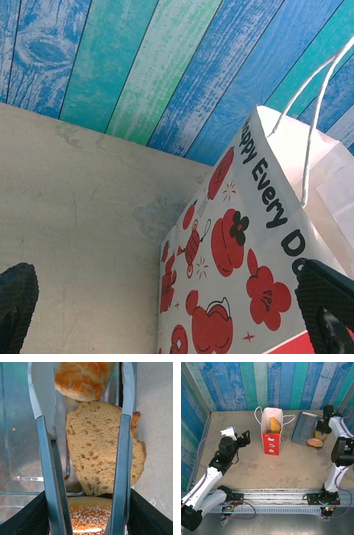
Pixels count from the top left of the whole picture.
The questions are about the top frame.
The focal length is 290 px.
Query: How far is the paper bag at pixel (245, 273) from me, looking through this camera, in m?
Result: ~0.219 metres
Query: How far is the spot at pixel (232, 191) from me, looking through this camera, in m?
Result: ~0.265 metres
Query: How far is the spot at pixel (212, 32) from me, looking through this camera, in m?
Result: ~0.498 metres
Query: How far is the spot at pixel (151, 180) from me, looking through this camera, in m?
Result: ~0.548 metres
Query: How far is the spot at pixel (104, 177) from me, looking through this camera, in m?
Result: ~0.493 metres
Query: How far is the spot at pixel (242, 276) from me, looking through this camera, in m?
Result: ~0.222 metres
